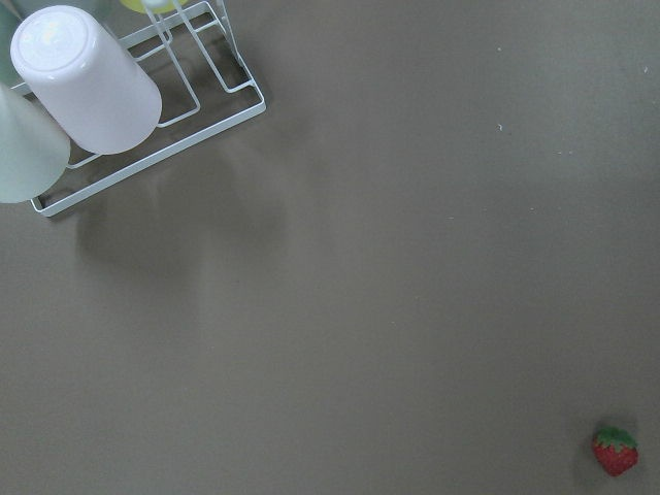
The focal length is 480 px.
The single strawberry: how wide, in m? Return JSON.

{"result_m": 0.033}

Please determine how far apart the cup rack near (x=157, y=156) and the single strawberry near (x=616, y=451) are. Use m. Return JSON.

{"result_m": 0.453}

